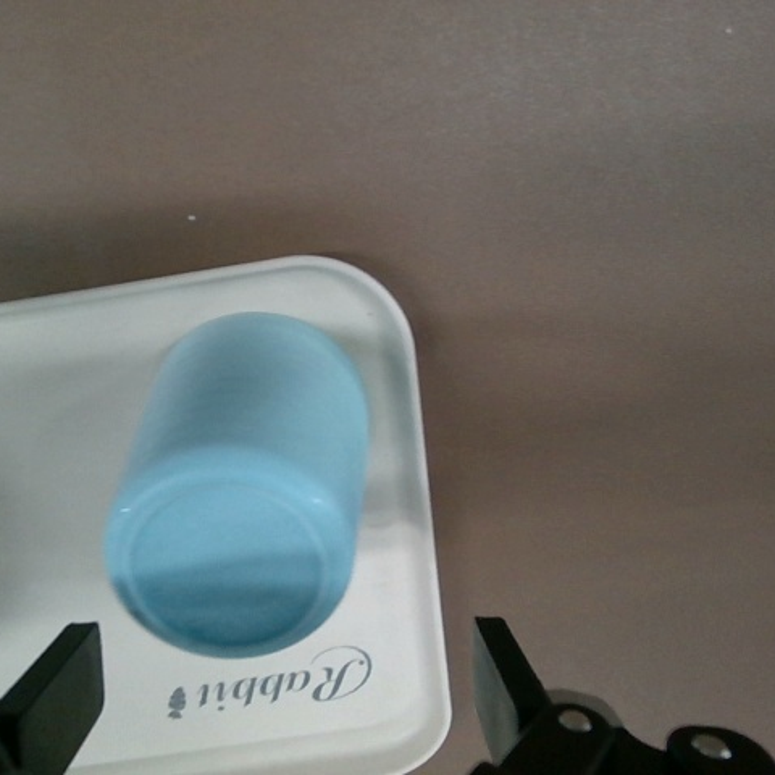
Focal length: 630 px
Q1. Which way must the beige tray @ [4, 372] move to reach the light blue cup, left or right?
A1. right

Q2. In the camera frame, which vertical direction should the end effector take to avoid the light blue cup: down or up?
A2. down

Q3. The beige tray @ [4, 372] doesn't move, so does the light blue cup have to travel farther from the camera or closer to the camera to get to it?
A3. farther

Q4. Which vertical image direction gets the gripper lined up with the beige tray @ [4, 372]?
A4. up

